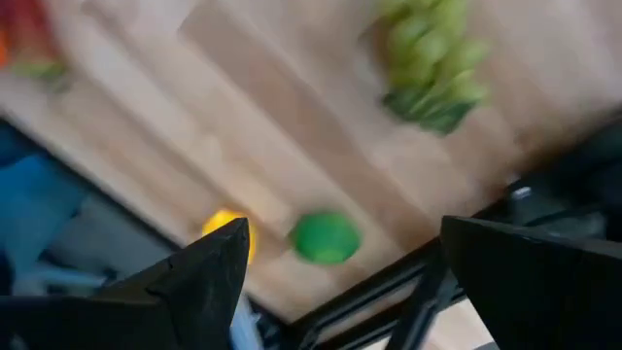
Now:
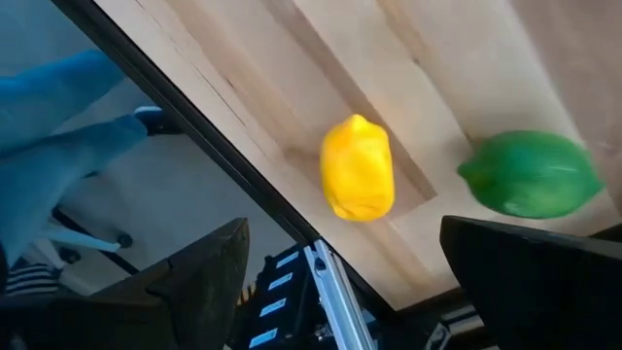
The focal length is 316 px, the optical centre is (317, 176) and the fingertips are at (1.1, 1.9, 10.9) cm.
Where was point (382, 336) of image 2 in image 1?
[279, 345]
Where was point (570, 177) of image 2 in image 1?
[342, 242]
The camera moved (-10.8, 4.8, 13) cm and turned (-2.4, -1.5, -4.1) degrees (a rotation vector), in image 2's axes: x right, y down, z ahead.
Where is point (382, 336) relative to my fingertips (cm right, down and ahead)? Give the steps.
In image 1: (279, 345)
Lens distortion: small
With the camera's turn undone = (279, 345) rotated by (2.4, 1.5, 4.1) degrees = (277, 325)
Parallax in x = 277 - 382 = -105 px
Pixels from centre = 277 - 317 = -40 px
Depth = (focal length * move right - pixels from centre * move ahead) / parallax = (316 * (-10.8) - (-40) * 13) / (-105) = (-3412.8 - (-520)) / (-105) = -2892.8 / (-105) = 27.6 cm
Right of the camera ~ 5.7 cm
Down from the camera ~ 14.2 cm
Offset = (right, down, depth) - fingertips = (5.7, 14.2, 27.6) - (1.1, 1.9, 10.9) = (4.6, 12.3, 16.7) cm
Between the fingers? no
